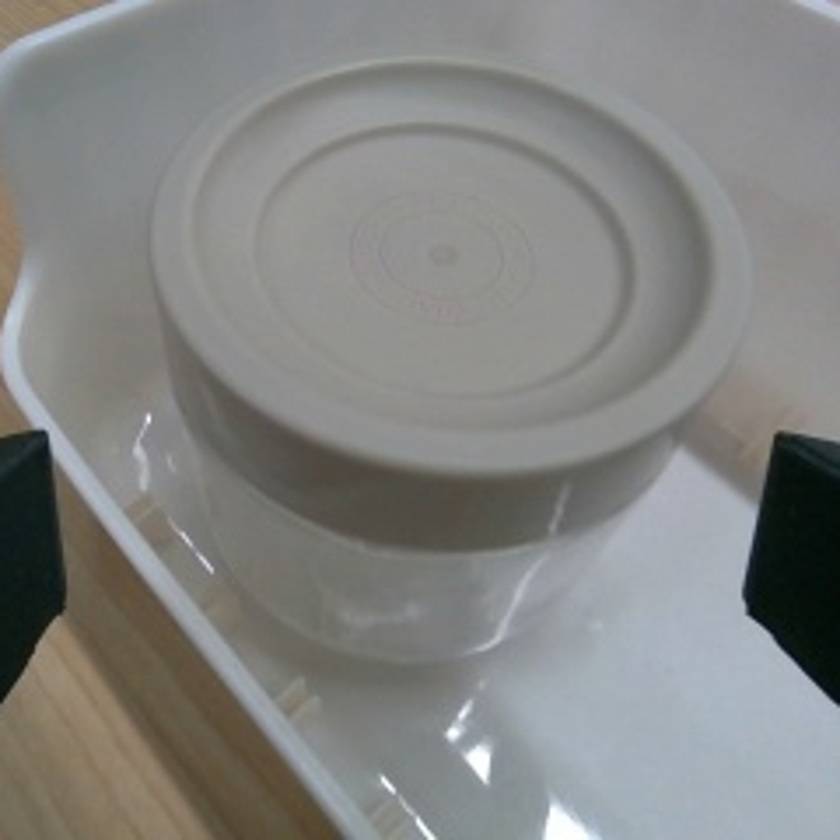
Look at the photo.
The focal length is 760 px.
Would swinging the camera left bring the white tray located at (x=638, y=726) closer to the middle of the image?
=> No.
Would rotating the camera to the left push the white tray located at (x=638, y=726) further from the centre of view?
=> Yes.
